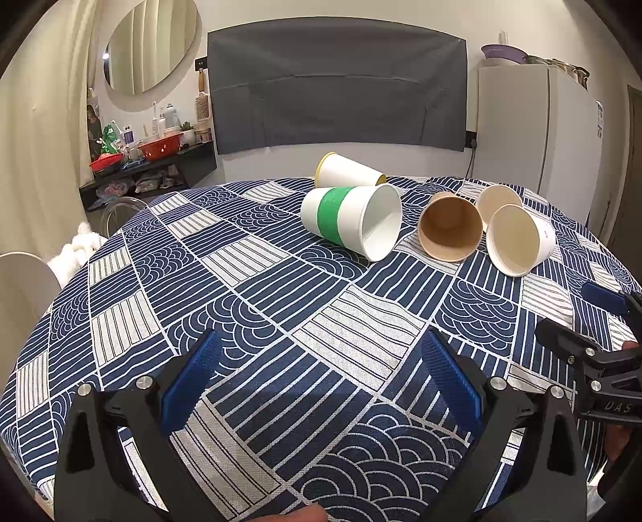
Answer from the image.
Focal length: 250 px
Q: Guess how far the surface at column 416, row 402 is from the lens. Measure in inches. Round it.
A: It's about 5 inches away.
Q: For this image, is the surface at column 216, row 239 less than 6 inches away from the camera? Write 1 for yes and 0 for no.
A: 0
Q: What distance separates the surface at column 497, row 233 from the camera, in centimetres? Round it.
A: 22 centimetres from the camera.
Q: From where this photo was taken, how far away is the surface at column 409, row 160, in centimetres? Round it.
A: The depth is 101 centimetres.
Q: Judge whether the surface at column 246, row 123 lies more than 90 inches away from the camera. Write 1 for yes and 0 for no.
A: 0
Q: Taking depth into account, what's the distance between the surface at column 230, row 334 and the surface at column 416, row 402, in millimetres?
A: About 134 millimetres apart.
